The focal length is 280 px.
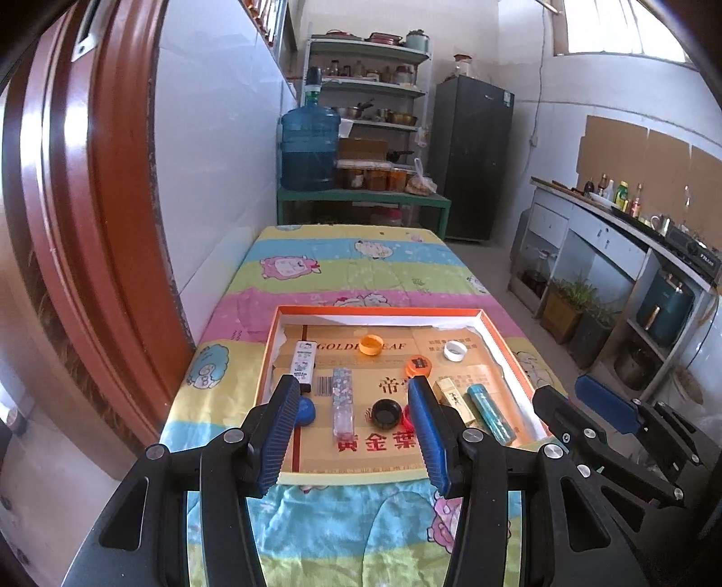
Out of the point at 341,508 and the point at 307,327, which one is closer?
the point at 341,508

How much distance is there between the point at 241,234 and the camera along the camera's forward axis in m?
0.576

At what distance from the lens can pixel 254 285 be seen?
46.7 centimetres

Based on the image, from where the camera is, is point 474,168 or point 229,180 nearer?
point 229,180

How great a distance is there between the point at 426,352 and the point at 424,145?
219.0 centimetres

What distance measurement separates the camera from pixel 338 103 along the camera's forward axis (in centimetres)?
193.1

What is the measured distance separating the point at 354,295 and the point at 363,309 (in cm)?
8.4

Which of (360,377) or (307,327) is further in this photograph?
(307,327)

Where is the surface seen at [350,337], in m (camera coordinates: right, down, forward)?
(-0.008, 0.037, 0.373)

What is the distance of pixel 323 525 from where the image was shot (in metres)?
0.175

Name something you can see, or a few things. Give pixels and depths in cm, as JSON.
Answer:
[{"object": "teal tube", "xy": [490, 411], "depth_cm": 26.4}, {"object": "orange-rimmed box", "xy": [379, 311], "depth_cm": 38.3}]

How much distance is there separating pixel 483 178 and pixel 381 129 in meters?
0.976

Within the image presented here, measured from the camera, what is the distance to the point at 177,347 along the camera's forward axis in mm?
286

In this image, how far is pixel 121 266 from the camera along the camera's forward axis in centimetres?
18.1

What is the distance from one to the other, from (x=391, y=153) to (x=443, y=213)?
120.3 centimetres

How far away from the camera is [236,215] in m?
0.530

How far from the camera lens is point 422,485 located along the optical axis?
207 mm

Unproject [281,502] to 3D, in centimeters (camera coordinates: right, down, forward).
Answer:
(-6.2, 16.1, 18.7)
